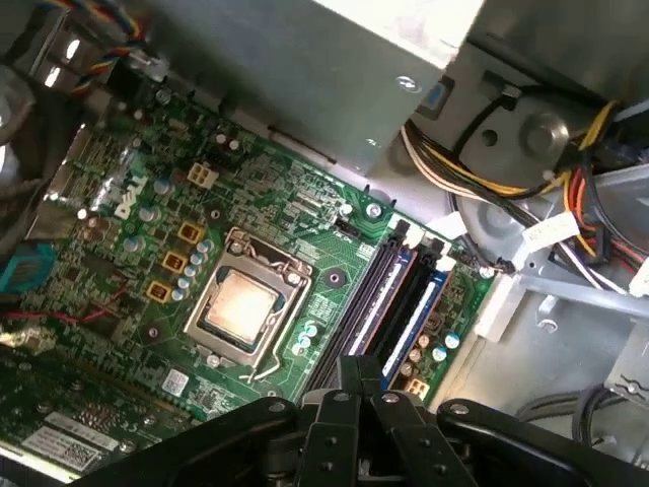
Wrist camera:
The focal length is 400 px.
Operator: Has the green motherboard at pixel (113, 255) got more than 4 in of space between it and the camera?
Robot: Yes
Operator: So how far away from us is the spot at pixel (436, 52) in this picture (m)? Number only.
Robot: 0.080
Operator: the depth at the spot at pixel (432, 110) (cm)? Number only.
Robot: 23.1
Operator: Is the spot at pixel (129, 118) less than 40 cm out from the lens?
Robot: Yes
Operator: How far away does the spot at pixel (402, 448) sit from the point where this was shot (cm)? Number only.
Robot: 8.8
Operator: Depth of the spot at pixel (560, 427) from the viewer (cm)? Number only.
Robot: 24.5
